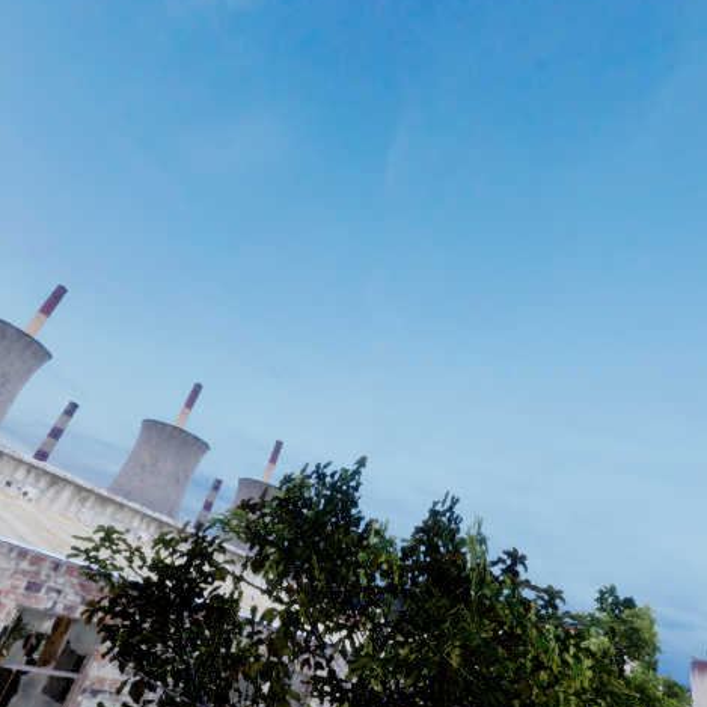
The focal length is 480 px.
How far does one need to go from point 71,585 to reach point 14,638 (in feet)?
42.3

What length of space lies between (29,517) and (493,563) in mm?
9505

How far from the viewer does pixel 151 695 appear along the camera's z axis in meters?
8.92

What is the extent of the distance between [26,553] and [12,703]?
13248 millimetres

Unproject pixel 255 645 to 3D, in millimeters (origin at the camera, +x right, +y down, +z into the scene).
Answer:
(-1133, 3345, 5561)

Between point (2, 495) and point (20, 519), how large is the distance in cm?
284

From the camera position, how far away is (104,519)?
150ft

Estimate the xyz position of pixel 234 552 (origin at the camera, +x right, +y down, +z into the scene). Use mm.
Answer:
(-9394, 15564, 37800)

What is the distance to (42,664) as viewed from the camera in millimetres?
10367

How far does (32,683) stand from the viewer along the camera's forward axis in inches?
401

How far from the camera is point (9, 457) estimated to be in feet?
85.4

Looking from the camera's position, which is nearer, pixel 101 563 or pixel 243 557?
pixel 101 563

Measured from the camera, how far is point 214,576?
556cm

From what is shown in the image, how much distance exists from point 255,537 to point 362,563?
1.86 m

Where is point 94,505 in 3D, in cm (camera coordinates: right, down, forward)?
(-1609, 942, 2949)

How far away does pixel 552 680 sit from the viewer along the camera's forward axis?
4.91m

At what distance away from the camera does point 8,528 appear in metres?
8.01

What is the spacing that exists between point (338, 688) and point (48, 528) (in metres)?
7.97

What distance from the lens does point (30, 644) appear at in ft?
53.8
